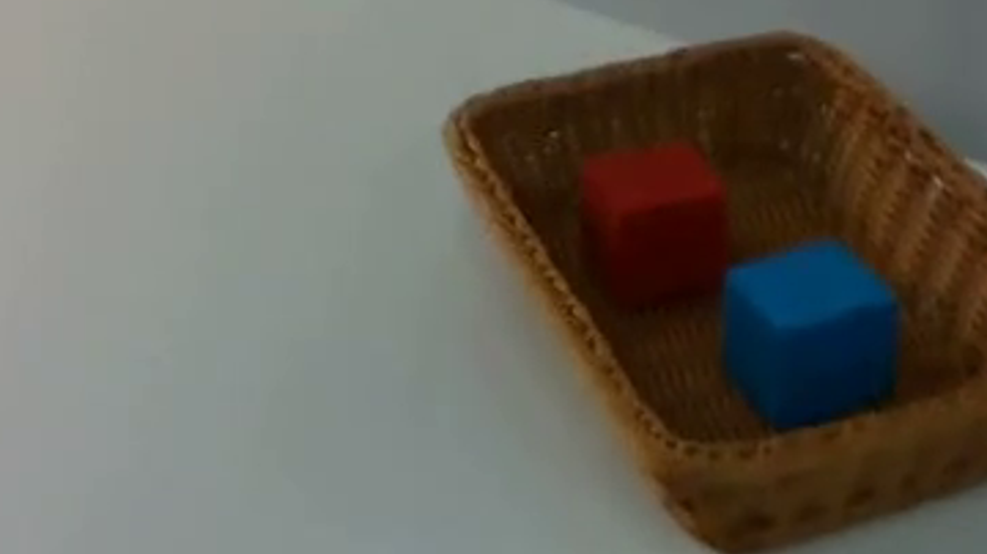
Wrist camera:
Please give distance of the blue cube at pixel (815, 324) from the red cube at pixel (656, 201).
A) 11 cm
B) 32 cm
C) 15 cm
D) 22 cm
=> A
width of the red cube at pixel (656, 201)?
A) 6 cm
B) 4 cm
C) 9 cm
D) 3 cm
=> A
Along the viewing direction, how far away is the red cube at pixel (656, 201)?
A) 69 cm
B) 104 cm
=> A
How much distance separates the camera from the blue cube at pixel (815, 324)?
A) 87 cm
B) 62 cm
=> B
